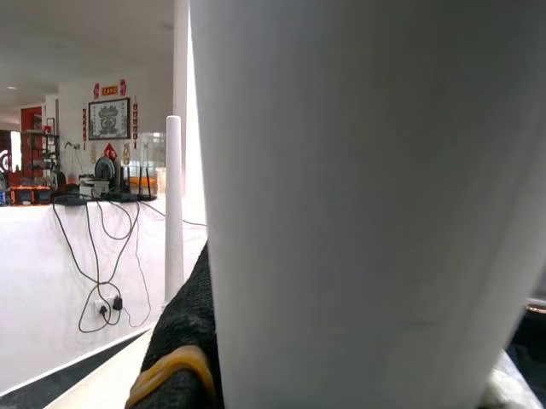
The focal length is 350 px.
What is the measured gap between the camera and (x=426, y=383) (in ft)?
0.20

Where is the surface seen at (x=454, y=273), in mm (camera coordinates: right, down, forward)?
(29, 12, 54)

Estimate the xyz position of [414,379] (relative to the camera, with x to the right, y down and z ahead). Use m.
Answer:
(0.025, 0.032, 0.061)

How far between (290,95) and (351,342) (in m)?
0.04

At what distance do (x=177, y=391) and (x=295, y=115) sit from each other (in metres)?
0.05

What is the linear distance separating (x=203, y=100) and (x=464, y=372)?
6.6 centimetres

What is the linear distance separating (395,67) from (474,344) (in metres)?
0.05

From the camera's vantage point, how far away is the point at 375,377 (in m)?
0.06

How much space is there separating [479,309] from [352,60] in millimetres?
45

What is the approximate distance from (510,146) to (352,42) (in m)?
0.03

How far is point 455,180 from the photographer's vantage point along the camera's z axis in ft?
0.16

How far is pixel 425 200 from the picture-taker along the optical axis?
0.05m

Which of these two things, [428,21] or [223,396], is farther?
[223,396]

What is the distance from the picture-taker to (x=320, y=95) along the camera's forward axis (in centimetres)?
4.9

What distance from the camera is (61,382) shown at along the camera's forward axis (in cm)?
50.6

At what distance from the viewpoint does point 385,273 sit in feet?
0.18

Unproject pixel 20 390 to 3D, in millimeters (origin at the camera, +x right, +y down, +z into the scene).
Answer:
(-354, 271, 485)

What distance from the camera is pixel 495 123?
0.05m

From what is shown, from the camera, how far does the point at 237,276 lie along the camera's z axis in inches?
2.38

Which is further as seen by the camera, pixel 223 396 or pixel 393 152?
pixel 223 396
